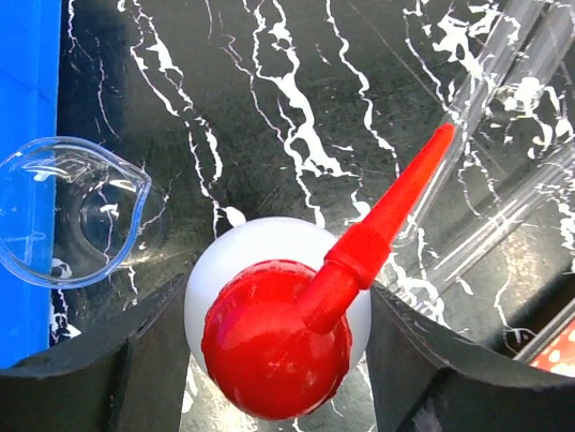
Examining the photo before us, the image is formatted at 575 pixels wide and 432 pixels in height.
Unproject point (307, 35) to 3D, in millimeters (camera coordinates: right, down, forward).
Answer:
(11, -99, 235)

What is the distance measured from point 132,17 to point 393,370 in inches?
8.70

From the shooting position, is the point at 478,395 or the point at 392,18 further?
the point at 392,18

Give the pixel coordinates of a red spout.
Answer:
(276, 349)

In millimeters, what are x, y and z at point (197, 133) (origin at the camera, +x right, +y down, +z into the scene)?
(-49, -45, 229)

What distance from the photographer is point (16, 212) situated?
0.171 m

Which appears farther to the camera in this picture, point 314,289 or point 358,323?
point 358,323

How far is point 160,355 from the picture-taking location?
0.102 meters

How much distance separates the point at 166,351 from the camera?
0.351 feet

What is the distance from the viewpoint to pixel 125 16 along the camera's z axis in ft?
0.751

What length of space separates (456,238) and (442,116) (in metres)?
0.069

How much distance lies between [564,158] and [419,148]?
0.284 feet

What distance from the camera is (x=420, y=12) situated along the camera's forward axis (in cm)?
23.9

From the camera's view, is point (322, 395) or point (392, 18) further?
point (392, 18)

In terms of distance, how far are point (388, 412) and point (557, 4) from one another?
9.93 inches

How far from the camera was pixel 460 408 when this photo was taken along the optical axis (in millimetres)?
70

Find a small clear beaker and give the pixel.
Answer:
(64,211)

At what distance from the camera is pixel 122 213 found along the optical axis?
22.5cm

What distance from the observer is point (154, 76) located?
22.9cm
